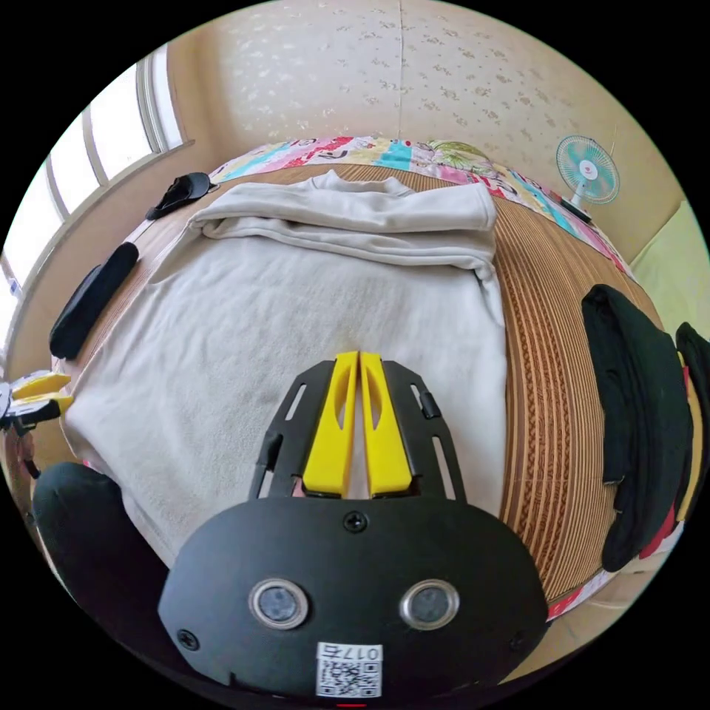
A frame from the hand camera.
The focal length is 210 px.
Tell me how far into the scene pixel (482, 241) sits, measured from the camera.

Around 9.4 inches

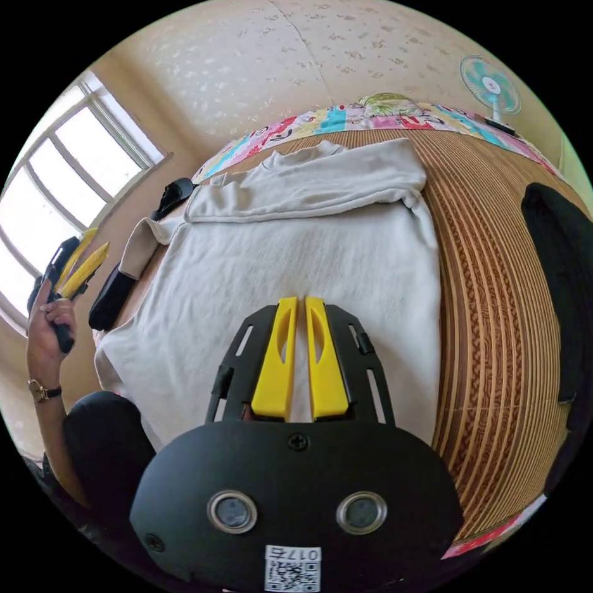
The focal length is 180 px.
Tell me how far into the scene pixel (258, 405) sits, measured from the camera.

Around 2.3 inches

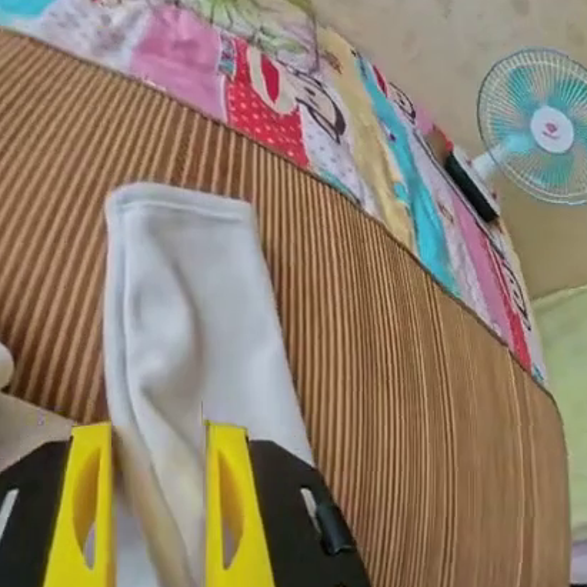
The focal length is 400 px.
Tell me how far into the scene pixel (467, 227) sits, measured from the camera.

Around 37.3 inches

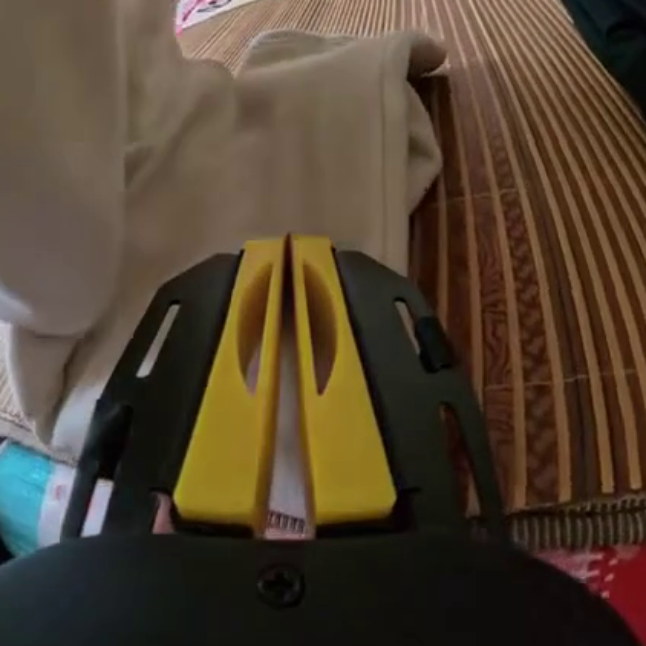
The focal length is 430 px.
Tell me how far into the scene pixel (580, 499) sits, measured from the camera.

Around 4.6 inches

